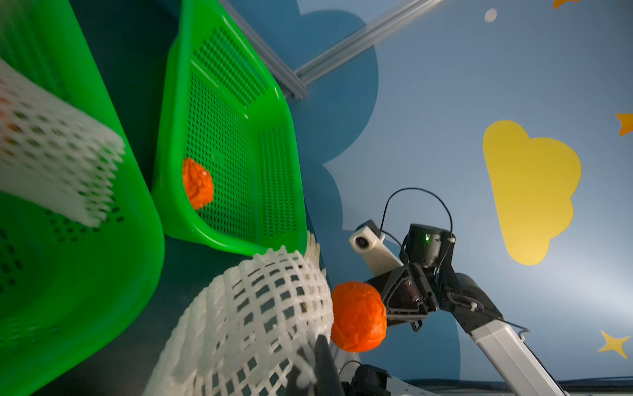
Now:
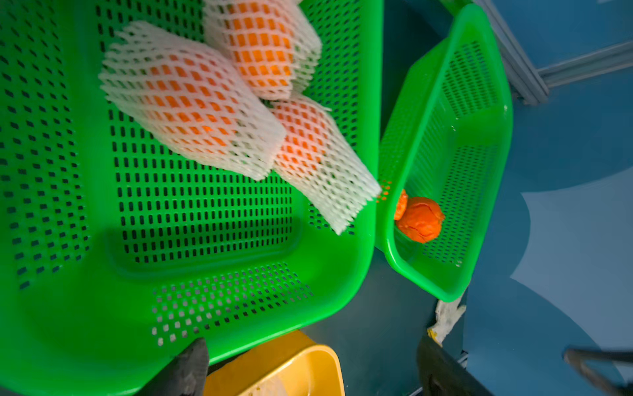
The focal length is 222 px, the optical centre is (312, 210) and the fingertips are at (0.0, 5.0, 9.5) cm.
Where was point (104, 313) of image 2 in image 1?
out of view
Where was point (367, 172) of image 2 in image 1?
[83, 116]
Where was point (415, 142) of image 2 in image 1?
[177, 110]
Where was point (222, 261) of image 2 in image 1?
out of view
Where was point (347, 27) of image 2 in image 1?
out of view
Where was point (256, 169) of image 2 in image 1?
out of view
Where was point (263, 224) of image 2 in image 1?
out of view
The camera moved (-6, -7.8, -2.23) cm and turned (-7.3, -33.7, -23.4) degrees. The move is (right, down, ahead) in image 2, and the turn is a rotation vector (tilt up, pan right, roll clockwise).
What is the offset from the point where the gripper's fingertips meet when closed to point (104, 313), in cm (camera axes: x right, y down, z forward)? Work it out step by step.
Same point in image 1: out of view, so can't triangulate
Depth by eye ~ 15.9 cm
Right of the camera ~ -15.0 cm
Down from the camera ~ 6.8 cm
From the fingertips = (right, down, depth) - fingertips = (-15.0, 6.8, 15.9) - (0.0, 5.0, 9.5) = (-15.0, 1.8, 6.4) cm
Would closing now pinch that exact spot? no
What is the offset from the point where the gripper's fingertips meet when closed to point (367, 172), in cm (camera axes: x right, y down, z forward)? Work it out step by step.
Same point in image 1: (83, 116)
Lens distortion: small
With the camera's turn undone = (83, 116) rotated by (7.3, 33.7, 23.4) degrees = (299, 67)
Shift in y = 67 - 172 = -105 px
Pixels from centre = 67 - 210 = -143 px
Depth = (focal length * move down - pixels from centre * move ahead) / shift = (222 * (-7.8) - (-143) * (-2.23)) / (-105) = (-1731.6 - 318.89) / (-105) = -2050.49 / (-105) = 19.5 cm
Right of the camera ~ 4.8 cm
Down from the camera ~ -3.1 cm
From the fingertips = (right, down, depth) - fingertips = (4.8, -3.1, 19.5) - (0.0, 5.0, 9.5) = (4.8, -8.1, 10.0) cm
Would closing now pinch that exact spot? no
